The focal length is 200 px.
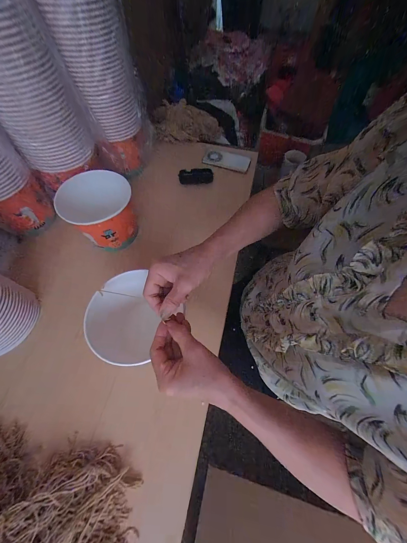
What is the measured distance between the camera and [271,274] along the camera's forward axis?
47.7 centimetres

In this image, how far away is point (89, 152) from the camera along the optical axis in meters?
0.496

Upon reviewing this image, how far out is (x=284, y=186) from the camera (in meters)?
0.371

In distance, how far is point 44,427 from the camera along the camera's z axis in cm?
38.3

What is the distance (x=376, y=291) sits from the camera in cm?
21.1

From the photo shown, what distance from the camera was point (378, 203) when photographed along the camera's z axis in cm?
22.6

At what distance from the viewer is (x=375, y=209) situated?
22.8 centimetres

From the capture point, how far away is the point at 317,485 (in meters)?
0.252

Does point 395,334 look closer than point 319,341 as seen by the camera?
Yes

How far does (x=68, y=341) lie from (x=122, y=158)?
53.3cm

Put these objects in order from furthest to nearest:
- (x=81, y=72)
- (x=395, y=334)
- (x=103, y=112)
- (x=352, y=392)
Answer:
(x=103, y=112), (x=81, y=72), (x=352, y=392), (x=395, y=334)

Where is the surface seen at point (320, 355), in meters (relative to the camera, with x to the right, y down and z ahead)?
(0.147, 0.105, 0.251)

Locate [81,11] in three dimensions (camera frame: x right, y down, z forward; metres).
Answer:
(-0.210, -0.449, 0.347)

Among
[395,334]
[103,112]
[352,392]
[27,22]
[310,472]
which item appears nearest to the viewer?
[395,334]

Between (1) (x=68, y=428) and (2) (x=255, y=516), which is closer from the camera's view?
(1) (x=68, y=428)

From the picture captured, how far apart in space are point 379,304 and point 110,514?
19.80 inches

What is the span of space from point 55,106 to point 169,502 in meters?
0.759

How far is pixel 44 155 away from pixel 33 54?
0.543 feet

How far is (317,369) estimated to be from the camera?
0.256 m

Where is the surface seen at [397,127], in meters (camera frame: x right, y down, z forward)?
(0.206, -0.153, 0.213)

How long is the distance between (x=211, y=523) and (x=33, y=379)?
1.842 feet

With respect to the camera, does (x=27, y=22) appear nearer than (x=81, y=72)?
Yes

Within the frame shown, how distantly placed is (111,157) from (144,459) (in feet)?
2.257
